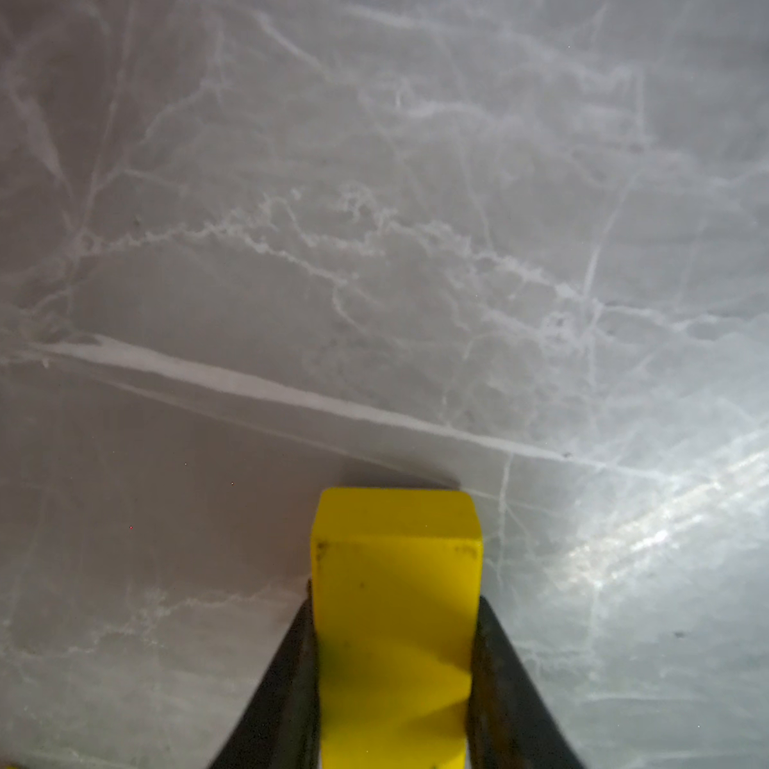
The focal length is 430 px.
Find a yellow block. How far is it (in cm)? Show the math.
Pixel: (395, 540)
Endpoints: (315, 628), (475, 628)
Apparent size = 475 - 315 = 160 px
Physical size ≈ 3.0 cm
Distance from the camera = focal length · physical size / apparent size = 430 · 3.0 / 160 = 8.1 cm
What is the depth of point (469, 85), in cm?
7.0
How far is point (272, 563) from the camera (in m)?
0.101
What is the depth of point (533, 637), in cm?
9.6
